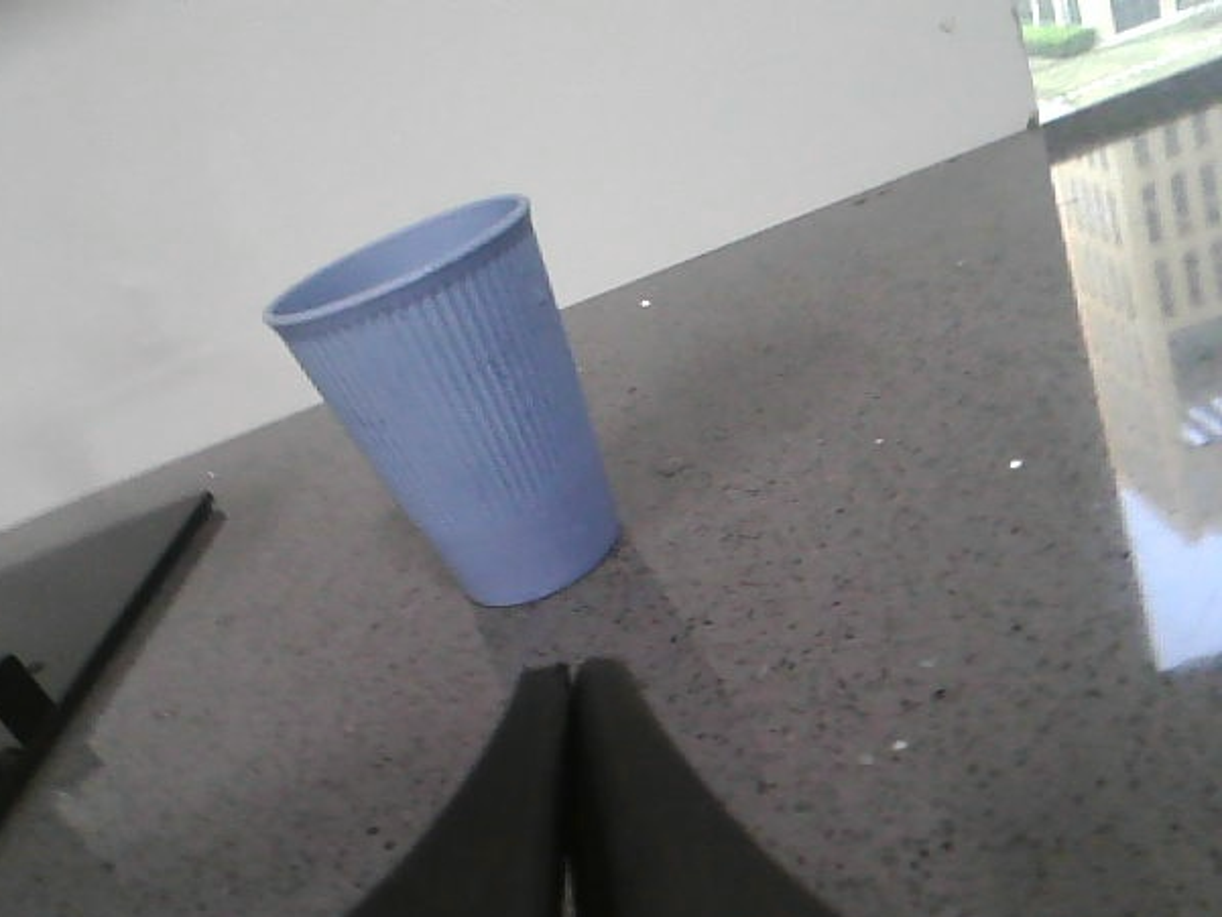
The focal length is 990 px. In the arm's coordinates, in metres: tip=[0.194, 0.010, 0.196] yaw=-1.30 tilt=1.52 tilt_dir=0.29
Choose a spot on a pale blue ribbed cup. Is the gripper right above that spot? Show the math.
Pale blue ribbed cup: at (452, 407)
Spot straight below the gripper: below the image
Gap right in the image ≈ -0.036 m
Gap up in the image ≈ 0.157 m
Image right, in the arm's axes = (cos(yaw), sin(yaw)) = (cos(-1.30), sin(-1.30)) = (0.267, -0.964)
Image up, in the arm's axes = (-sin(yaw), cos(yaw)) = (0.964, 0.267)
Move = gap right × image right + gap up × image up = -0.036 × (0.267, -0.964) + 0.157 × (0.964, 0.267) = (0.142, 0.077) m
Goal = tip + move = (0.194, 0.010) + (0.142, 0.077) = (0.336, 0.087) m
Distance to move = √(0.142² + 0.077²) = 0.162 m
Lined up (within 0.02 m)? 0.162 ≥ 0.02, so no
